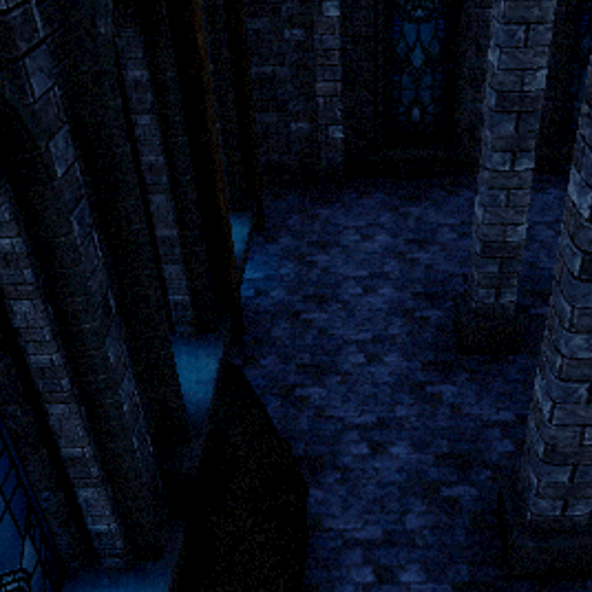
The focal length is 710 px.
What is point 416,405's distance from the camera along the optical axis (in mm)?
7760

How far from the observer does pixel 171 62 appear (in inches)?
255

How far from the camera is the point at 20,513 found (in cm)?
477

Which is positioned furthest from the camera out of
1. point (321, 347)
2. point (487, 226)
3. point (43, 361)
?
point (321, 347)

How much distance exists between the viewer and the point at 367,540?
6329 mm

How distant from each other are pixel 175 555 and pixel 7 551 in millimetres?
1460

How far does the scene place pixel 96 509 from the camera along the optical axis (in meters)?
5.10

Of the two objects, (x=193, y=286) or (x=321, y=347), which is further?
(x=321, y=347)

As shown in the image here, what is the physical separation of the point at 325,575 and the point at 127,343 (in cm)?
262

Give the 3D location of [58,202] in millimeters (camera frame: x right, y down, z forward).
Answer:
(-1257, -494, 3912)

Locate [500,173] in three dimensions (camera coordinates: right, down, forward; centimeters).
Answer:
(212, -124, 717)

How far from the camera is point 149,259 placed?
557cm

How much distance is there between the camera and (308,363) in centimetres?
851

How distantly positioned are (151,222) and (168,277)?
62cm

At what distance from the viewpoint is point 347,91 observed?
11909 mm

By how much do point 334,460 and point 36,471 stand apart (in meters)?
3.19

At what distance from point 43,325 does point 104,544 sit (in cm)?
202

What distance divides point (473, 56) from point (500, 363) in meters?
5.69

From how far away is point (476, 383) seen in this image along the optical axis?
26.2 ft

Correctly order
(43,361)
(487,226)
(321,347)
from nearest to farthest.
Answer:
(43,361) → (487,226) → (321,347)

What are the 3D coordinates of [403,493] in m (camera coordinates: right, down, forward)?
(1.06, 1.93, 6.74)
